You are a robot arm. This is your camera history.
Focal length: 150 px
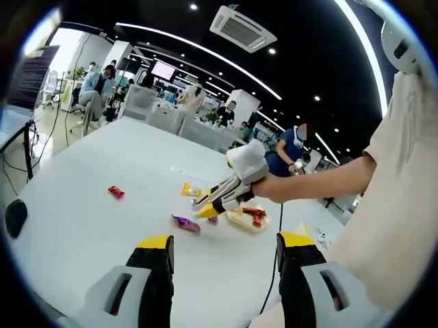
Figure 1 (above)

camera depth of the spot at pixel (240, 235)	42.1 cm
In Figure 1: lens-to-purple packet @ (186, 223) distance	34.1 cm
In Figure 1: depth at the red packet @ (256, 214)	55.1 cm
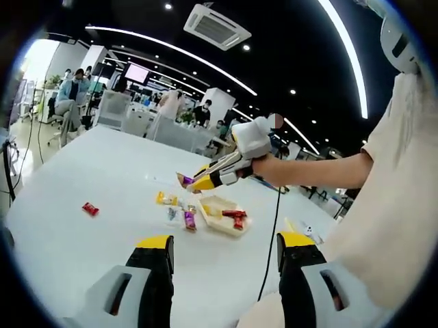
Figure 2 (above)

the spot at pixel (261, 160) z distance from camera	28.9 cm
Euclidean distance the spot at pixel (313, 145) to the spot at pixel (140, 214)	652.9 cm
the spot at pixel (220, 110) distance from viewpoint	522.2 cm
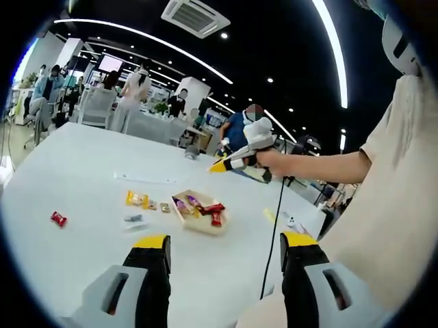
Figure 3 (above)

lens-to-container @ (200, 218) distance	46.5 cm
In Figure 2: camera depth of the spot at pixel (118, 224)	26.7 cm
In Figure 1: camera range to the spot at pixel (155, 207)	35.6 cm
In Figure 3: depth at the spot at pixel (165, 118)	279.2 cm
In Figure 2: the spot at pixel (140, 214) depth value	34.3 cm
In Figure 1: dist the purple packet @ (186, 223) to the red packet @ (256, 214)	31.2 cm
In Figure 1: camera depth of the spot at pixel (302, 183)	26.9 cm
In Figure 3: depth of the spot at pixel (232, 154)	41.1 cm
